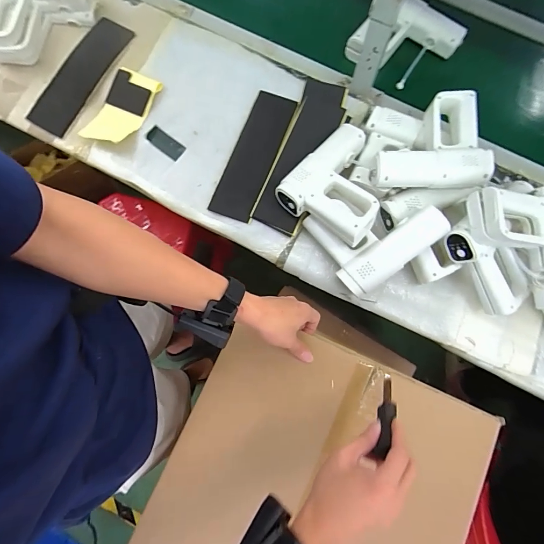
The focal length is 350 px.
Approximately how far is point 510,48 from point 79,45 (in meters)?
1.077

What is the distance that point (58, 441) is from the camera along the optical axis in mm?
286

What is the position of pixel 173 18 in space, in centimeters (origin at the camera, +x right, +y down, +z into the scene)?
(-23.5, -60.8, 83.3)

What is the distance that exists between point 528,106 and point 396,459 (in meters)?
1.028

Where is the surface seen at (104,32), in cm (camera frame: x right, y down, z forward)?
(-40.4, -57.8, 84.1)

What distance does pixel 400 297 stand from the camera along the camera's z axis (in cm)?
68.6

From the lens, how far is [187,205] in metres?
0.736

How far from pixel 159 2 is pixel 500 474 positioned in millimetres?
1450

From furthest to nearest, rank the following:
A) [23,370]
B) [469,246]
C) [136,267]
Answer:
[469,246], [136,267], [23,370]

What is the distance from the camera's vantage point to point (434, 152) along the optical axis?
2.124 feet

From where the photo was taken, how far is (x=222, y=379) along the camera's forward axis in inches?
21.82

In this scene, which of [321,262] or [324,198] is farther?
[321,262]

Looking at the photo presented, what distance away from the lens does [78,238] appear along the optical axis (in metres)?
0.323

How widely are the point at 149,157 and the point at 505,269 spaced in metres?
0.755

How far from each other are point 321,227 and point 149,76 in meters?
0.550

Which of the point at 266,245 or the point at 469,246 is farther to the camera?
the point at 266,245

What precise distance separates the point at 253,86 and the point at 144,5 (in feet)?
1.160

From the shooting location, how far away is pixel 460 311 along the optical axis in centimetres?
68.9

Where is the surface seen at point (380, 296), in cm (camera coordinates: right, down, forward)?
(21.6, 4.9, 69.4)

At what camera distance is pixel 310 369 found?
536 millimetres

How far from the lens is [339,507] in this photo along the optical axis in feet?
1.147

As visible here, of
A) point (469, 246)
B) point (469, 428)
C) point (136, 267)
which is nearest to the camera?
point (136, 267)

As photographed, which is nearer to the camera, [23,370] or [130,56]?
[23,370]
